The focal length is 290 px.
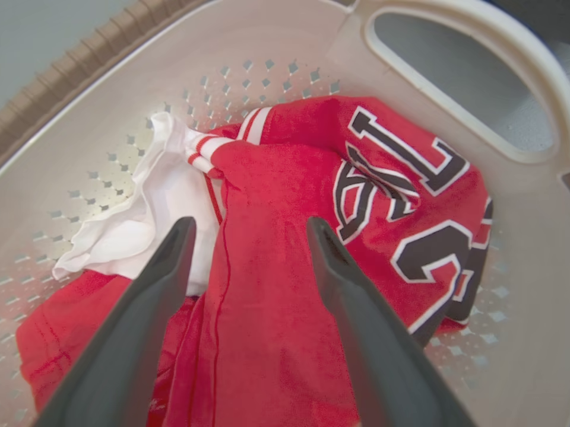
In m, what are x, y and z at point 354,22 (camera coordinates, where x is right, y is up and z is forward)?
(0.031, 0.087, 0.130)

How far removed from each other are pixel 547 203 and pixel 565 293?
40 mm

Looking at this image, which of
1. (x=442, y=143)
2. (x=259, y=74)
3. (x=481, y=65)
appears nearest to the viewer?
(x=442, y=143)

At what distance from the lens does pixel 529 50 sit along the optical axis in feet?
0.339

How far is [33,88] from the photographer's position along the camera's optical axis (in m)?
0.097

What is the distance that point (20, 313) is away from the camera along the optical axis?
0.154m

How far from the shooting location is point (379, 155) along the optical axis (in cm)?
15.4

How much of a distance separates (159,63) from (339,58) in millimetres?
90

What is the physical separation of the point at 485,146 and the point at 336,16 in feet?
0.305

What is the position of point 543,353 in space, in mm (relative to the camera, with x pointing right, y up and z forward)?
(110, -60, 128)

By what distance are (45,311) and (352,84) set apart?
0.219 meters

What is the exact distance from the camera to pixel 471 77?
0.319 meters

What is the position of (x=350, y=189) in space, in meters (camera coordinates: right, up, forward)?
(0.036, 0.013, 0.163)

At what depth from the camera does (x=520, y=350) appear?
136 millimetres

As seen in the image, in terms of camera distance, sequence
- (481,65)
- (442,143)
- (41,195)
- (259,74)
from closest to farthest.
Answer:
(41,195)
(442,143)
(259,74)
(481,65)

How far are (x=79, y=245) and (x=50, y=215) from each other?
0.033m

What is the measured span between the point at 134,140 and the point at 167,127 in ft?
0.063

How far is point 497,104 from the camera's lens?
1.051ft

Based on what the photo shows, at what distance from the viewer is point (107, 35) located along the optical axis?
0.105m

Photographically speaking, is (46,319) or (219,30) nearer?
(219,30)

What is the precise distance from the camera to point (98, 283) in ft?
0.549

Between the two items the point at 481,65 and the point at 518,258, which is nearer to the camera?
the point at 518,258

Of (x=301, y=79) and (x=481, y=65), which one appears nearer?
(x=301, y=79)
